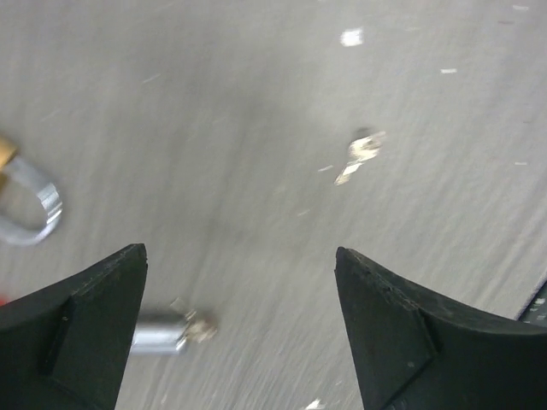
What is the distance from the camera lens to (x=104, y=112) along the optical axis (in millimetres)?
249

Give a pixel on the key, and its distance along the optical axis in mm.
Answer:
[362, 149], 252 mm

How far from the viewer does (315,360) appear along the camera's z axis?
0.297 metres

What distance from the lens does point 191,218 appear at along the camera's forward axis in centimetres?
26.8

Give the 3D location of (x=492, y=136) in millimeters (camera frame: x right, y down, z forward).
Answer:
(141, -44, 248)

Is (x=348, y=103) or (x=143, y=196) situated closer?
(x=348, y=103)

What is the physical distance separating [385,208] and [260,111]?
4.29 inches

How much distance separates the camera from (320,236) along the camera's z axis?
0.269 meters

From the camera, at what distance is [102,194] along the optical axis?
265 mm

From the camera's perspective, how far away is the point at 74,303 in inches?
3.30

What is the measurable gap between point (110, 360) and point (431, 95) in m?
0.232

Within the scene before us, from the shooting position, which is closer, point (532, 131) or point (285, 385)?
point (532, 131)

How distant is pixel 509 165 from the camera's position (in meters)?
0.253

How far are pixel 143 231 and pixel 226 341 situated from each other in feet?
0.361

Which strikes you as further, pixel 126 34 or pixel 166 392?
pixel 166 392

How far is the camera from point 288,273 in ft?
0.910

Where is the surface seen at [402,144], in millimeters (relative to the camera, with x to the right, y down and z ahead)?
(84, -40, 251)

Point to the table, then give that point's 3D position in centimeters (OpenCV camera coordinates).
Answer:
(226, 102), at (-3.2, -6.8, 24.6)

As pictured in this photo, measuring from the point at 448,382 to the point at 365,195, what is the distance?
197 millimetres
